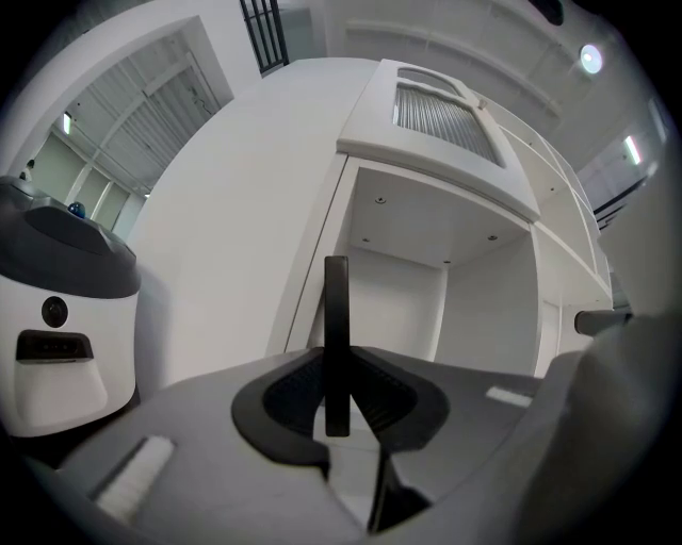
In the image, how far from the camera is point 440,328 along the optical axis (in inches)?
12.56

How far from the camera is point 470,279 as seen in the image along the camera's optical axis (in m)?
0.256

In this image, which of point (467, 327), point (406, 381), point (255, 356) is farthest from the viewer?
point (255, 356)

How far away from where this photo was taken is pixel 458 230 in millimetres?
205

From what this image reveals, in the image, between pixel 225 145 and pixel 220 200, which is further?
pixel 225 145

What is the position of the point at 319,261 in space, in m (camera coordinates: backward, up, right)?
(-0.131, 0.007, -0.016)

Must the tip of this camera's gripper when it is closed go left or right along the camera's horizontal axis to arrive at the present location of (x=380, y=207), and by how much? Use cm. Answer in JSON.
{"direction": "right", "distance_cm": 5.1}

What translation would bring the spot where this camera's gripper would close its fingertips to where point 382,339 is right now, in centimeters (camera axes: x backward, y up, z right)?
(-22.7, -10.2, 8.8)

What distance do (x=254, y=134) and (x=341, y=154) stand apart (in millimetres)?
692

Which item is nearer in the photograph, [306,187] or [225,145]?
[306,187]

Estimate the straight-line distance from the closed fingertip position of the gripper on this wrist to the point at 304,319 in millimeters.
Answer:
39

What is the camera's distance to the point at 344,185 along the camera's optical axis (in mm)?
149

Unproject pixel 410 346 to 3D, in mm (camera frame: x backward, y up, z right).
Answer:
(-330, -176, 165)

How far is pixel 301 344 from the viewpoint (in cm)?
11.7

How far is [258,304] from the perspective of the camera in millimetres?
354

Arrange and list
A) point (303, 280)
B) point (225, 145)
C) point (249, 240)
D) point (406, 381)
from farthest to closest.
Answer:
point (225, 145) → point (249, 240) → point (303, 280) → point (406, 381)

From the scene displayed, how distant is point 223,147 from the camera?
520 millimetres

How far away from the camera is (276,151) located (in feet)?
1.569

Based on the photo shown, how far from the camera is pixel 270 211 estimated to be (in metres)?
0.411

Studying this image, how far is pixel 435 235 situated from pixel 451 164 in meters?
0.124

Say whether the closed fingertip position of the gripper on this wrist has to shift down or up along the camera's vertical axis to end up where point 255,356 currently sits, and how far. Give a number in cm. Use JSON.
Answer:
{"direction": "down", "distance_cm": 14.9}

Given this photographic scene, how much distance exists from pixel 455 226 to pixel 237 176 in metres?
0.643

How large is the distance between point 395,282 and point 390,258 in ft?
0.199

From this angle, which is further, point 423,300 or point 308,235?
point 423,300

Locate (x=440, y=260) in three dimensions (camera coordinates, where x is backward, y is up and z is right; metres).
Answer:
(-0.318, 0.021, 0.224)

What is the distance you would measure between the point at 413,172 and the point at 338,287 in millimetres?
155

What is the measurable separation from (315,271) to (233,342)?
36.1 cm
